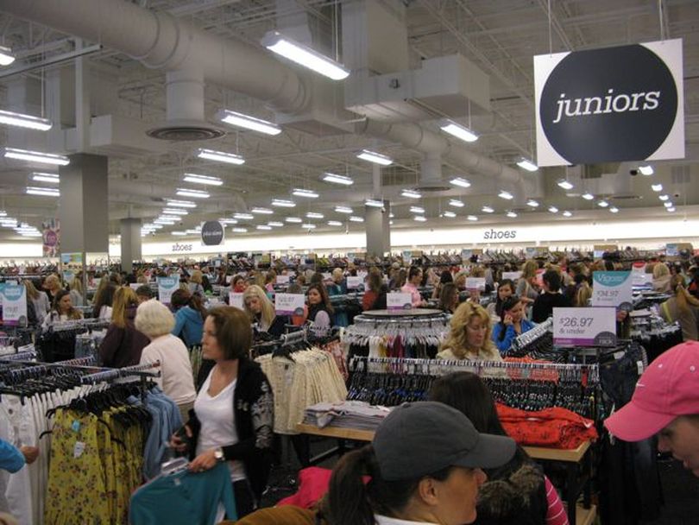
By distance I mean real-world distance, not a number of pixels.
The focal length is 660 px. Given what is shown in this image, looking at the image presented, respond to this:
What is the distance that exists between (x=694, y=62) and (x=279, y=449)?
48.7 feet

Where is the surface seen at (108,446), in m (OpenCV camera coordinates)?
(-1.30, 0.99, 3.55)

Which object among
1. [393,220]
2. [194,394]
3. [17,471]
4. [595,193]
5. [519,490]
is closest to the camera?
[519,490]

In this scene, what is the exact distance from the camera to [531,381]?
13.3ft

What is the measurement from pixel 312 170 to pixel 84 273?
1526 centimetres

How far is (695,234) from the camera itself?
31062 millimetres

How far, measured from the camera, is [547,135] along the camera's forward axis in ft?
17.9

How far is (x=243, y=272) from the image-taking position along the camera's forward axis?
1769cm

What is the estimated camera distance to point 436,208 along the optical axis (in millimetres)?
34938

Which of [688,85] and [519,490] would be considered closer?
[519,490]

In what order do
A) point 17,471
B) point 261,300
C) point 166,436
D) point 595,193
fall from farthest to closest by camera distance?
point 595,193
point 261,300
point 166,436
point 17,471

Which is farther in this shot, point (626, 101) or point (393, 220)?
point (393, 220)

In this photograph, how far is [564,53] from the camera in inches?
215

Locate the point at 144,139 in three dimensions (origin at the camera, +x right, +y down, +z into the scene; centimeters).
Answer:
(-410, -246, 1321)

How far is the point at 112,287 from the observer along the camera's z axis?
848 centimetres

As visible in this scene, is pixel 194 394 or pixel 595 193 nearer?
pixel 194 394

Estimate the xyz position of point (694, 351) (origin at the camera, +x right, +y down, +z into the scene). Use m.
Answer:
(0.84, 0.22, 1.61)

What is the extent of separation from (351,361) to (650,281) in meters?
8.94

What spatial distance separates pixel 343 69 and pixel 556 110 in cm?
345

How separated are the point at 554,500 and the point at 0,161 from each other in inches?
595

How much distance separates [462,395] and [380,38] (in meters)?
9.03

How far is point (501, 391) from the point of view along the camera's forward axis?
13.2 ft

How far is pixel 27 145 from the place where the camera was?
1419 cm
